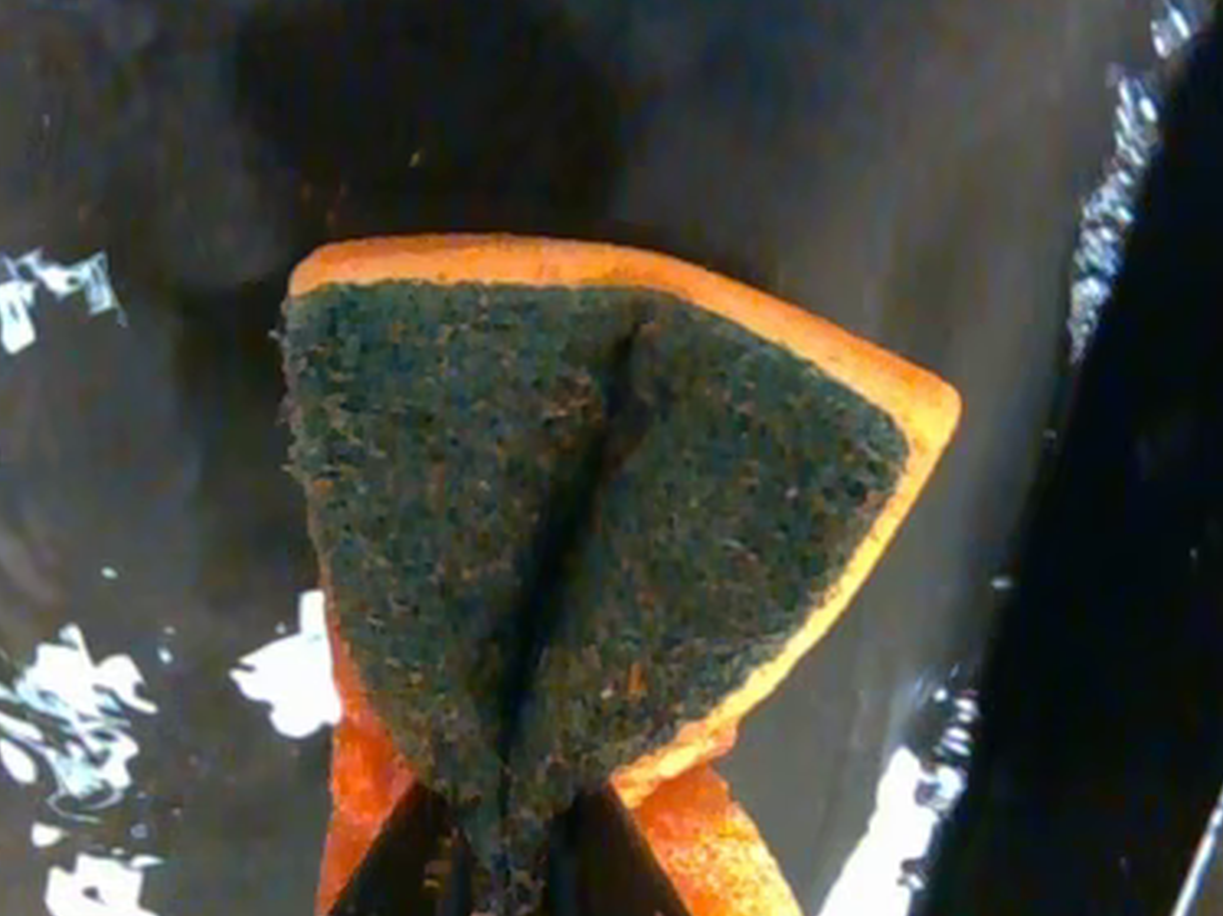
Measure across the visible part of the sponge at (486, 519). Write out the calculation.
Physical span ≈ 5.0 cm
Opposite edges: (285, 360), (736, 718)
Apparent span = sqrt((736 - 285)^2 + (718 - 360)^2) = 576 px
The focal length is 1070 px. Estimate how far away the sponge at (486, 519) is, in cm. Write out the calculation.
Distance from the camera = focal length * physical span / apparent span = 1070 * 5.0 / 576 = 9.3 cm
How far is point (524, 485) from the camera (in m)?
0.09
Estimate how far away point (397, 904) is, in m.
0.07
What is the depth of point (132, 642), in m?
0.12
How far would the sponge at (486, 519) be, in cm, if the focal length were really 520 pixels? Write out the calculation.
Distance from the camera = focal length * physical span / apparent span = 520 * 5.0 / 576 = 4.5 cm
